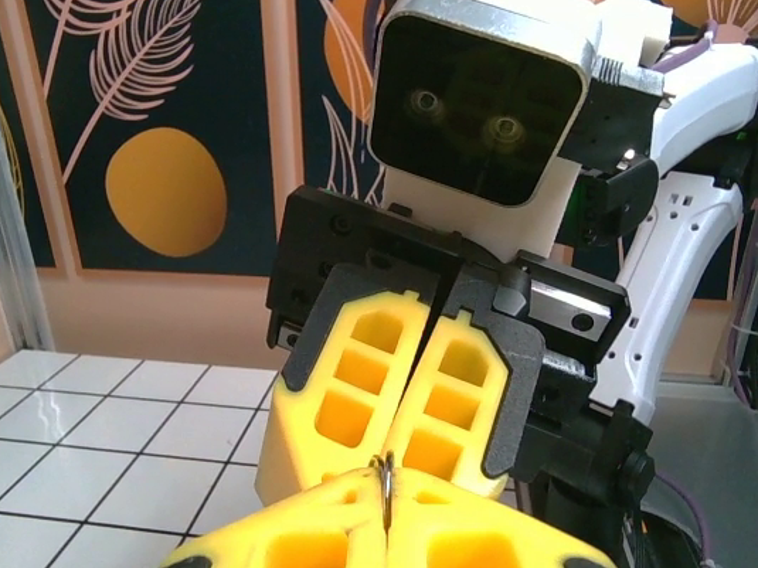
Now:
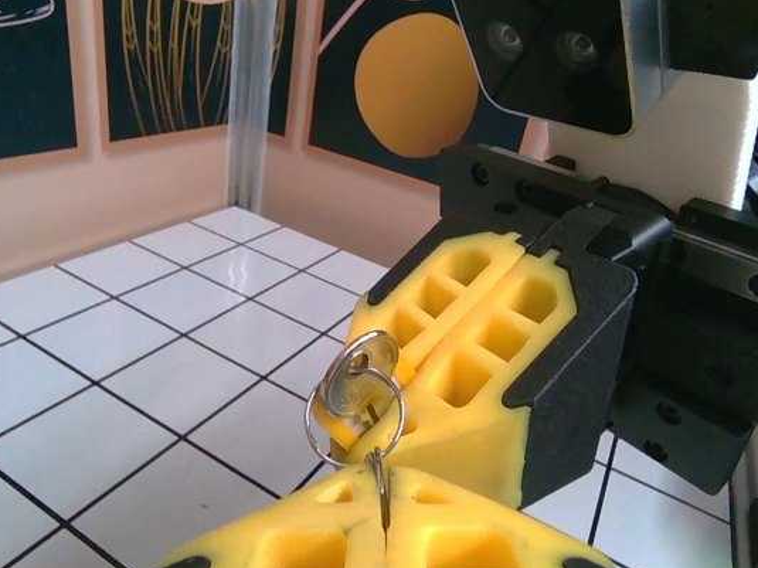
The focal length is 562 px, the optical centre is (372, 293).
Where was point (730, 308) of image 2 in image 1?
moved
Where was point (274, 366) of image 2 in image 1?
[92, 507]
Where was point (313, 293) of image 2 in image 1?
[122, 415]
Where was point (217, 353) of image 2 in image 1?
[31, 516]
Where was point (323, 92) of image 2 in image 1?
[81, 217]
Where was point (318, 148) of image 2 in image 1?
[93, 269]
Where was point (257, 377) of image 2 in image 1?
[77, 525]
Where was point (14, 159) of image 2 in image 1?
out of view
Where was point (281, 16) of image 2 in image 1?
[14, 156]
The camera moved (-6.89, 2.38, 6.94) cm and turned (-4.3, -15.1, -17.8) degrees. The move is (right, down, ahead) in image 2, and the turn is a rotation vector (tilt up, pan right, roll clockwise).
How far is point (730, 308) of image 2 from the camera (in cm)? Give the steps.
Same point in image 1: it moved, so can't triangulate
Depth ≈ 12.9 cm
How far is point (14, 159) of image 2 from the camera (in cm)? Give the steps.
Same point in image 1: out of view, so can't triangulate
Depth ≈ 58.8 cm
